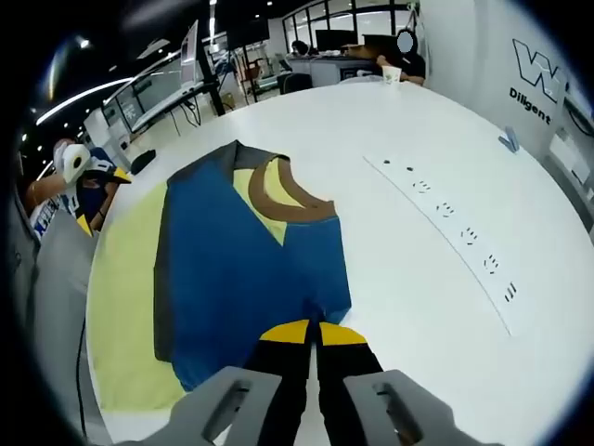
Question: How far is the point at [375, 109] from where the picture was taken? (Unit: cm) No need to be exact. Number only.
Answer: 37

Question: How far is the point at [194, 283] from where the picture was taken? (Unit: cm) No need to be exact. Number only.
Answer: 16

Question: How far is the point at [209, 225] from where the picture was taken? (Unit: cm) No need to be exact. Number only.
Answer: 21

